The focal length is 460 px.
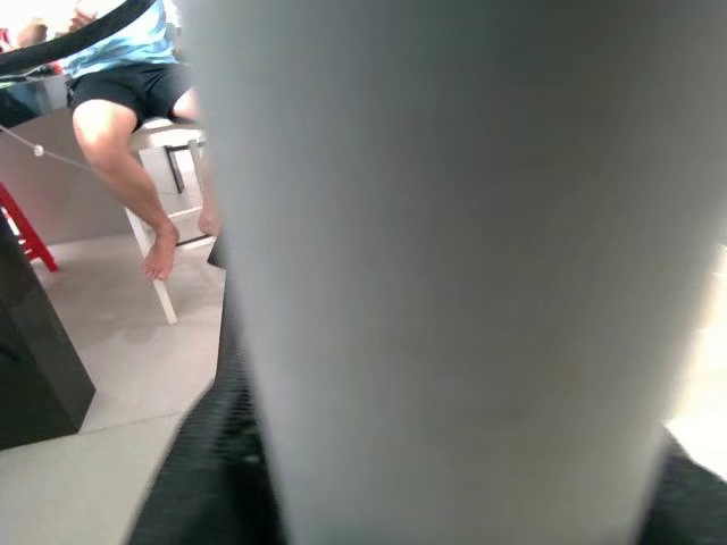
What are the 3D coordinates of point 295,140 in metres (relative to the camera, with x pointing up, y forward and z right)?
(0.014, 0.052, -0.007)

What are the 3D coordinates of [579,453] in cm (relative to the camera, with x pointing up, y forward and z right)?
(-2.4, 5.7, 2.8)

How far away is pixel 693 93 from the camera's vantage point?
0.159 ft

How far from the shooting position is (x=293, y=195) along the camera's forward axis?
5.4 centimetres

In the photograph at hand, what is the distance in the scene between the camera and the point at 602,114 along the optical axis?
0.155 feet

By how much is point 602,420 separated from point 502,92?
4.1cm

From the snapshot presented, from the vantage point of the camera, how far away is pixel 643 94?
4.7cm

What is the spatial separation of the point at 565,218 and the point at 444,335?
0.061 feet

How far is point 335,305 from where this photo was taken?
0.055 meters

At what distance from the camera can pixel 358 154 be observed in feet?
0.166

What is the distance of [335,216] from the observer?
0.053m

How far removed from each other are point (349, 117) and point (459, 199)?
1.5 centimetres

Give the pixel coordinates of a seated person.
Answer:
(126, 102)

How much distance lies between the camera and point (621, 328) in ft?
0.176

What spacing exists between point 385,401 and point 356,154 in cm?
3.0
